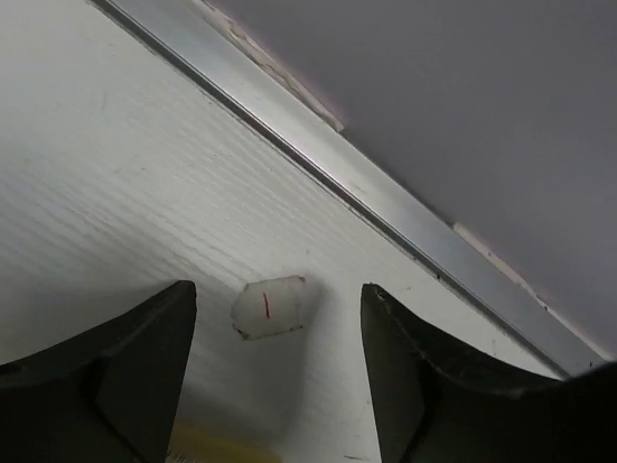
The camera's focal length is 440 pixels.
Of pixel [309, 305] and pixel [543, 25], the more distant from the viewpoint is pixel [309, 305].
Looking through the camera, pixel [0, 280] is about 0.127 m away.
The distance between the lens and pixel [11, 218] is 0.130 m.
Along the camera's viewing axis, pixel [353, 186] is 0.180 m out.
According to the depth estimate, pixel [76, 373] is 0.071 m from the camera.
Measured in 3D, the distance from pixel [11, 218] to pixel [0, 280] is 0.019 m.
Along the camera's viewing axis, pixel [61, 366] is 0.075 m out.
